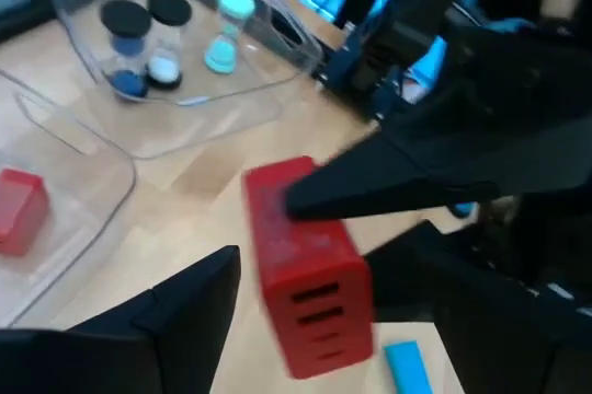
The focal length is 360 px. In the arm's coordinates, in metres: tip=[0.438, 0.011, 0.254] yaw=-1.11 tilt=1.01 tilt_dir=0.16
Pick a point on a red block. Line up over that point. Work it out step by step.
Red block: at (311, 266)
Where the gripper would land: (329, 262)
Error right in the picture ≈ -0.016 m
Error up in the picture ≈ -0.012 m
Picture right, in the arm's axes = (cos(yaw), sin(yaw)) = (cos(-1.11), sin(-1.11)) = (0.445, -0.896)
Picture up, in the arm's axes = (-sin(yaw), cos(yaw)) = (0.896, 0.445)
Move = error right · picture right + error up · picture up = -0.016 · (0.445, -0.896) + (-0.012) · (0.896, 0.445) = (-0.018, 0.009) m
Target = tip + move = (0.438, 0.011) + (-0.018, 0.009) = (0.420, 0.020) m
Length of the move = √((-0.018)² + 0.009²) = 0.02012 m
Lined up before moving (within 0.02 m)? 0.02012 ≥ 0.02, so no
